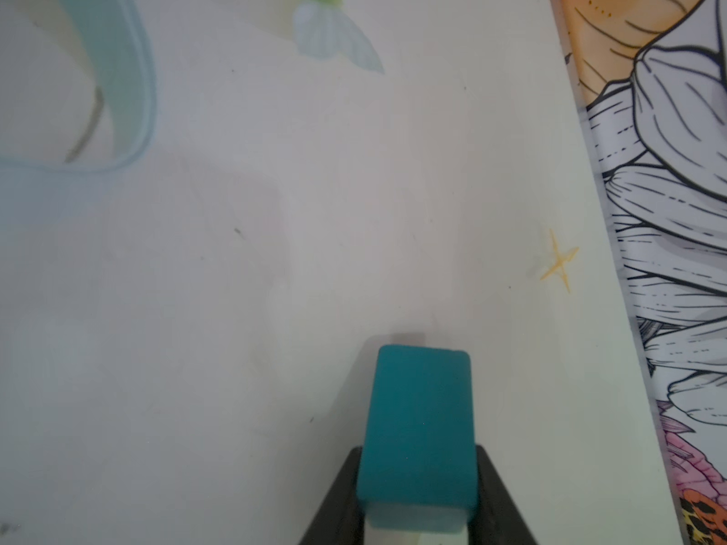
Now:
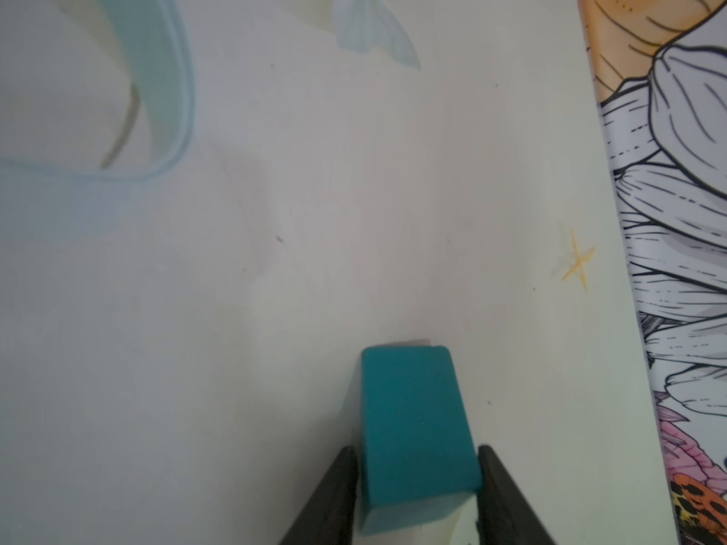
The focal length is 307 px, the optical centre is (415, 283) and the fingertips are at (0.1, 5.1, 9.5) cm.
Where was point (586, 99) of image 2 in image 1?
[564, 102]
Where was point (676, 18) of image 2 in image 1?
[654, 21]
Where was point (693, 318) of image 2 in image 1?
[691, 322]
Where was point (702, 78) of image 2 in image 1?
[682, 78]
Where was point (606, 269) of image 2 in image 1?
[593, 271]
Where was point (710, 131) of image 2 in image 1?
[695, 129]
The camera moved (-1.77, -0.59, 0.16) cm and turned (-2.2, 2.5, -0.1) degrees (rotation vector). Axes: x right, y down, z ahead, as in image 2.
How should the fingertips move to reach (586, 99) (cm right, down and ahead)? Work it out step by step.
Same point in image 1: (564, 102)
Lens distortion: small
With the camera's turn undone = (564, 102) rotated by (2.2, -2.5, 0.1) degrees = (551, 90)
Parallax in x = 551 - 586 = -35 px
Pixels from centre = 551 - 415 = 136 px
Depth = (focal length × move right - pixels from centre × move ahead) / parallax = (307 × (-1.77) - 136 × 0.16) / (-35) = (-543.39 - 21.76) / (-35) = -565.15 / (-35) = 16.1 cm
Right of the camera ≈ 9.0 cm
Down from the camera ≈ -9.0 cm
From the fingertips = (right, down, depth) - fingertips = (9.0, -9.0, 16.1) - (0.1, 5.1, 9.5) = (8.9, -14.1, 6.6) cm
Is that point where the fingertips would close? no
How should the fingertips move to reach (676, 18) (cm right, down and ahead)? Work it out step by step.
Same point in image 1: (654, 21)
Lens distortion: small
With the camera's turn undone = (654, 21) rotated by (2.2, -2.5, 0.1) degrees = (641, 9)
Parallax in x = 641 - 676 = -35 px
Pixels from centre = 641 - 415 = 226 px
Depth = (focal length × move right - pixels from centre × move ahead) / parallax = (307 × (-1.77) - 226 × 0.16) / (-35) = (-543.39 - 36.16) / (-35) = -579.55 / (-35) = 16.6 cm
Right of the camera ≈ 14.1 cm
Down from the camera ≈ -13.4 cm
From the fingertips = (right, down, depth) - fingertips = (14.1, -13.4, 16.6) - (0.1, 5.1, 9.5) = (14.0, -18.5, 7.1) cm
Is that point where the fingertips would close? no
